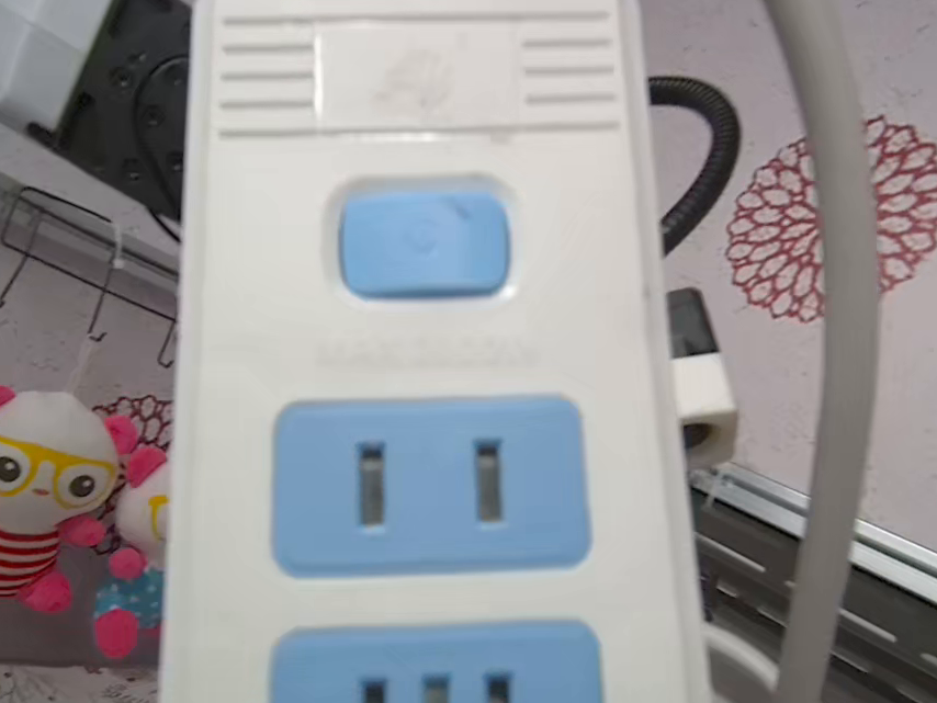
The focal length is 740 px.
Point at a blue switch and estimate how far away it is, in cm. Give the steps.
Location: (422, 245)
Opposite edges: (340, 244), (508, 244)
Size in the image = 508 - 340 = 168 px
Real size ~ 2.0 cm
Distance from the camera = focal length * real size / size in the image = 740 * 2.0 / 168 = 8.8 cm
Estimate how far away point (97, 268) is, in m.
0.666
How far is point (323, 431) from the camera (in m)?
0.082
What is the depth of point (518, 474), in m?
0.082
